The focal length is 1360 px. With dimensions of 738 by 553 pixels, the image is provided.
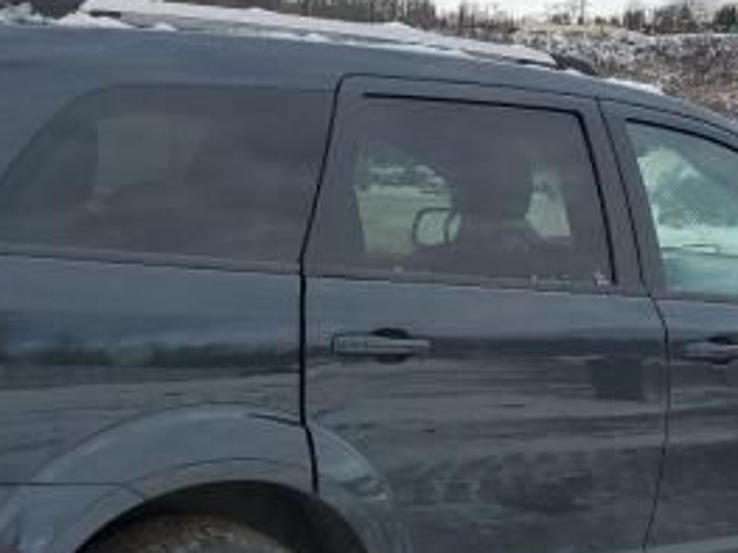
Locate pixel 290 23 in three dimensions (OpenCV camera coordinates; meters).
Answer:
(-0.20, -0.62, 3.47)

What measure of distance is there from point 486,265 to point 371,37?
0.66m

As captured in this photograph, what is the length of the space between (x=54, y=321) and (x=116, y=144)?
1.48 ft

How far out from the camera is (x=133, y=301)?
2722 millimetres

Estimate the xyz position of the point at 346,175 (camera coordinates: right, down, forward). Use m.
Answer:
(-0.05, -0.23, 3.16)

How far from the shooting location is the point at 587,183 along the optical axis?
366 cm

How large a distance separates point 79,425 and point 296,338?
1.75ft

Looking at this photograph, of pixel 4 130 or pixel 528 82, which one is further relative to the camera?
pixel 528 82

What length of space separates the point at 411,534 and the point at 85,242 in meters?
1.02

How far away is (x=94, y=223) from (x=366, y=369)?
0.68m

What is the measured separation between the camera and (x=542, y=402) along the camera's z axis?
3336 mm

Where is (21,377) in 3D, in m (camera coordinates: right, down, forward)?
(-0.66, 0.19, 2.55)

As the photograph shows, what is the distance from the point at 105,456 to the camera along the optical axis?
263 centimetres

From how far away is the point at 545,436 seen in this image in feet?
11.0

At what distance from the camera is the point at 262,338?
2880mm

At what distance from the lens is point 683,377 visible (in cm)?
364

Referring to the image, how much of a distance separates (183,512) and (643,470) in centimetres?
131

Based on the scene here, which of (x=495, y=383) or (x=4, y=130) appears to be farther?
(x=495, y=383)

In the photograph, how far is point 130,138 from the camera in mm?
2890

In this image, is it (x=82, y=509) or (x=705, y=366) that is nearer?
(x=82, y=509)

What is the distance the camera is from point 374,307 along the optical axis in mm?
3073
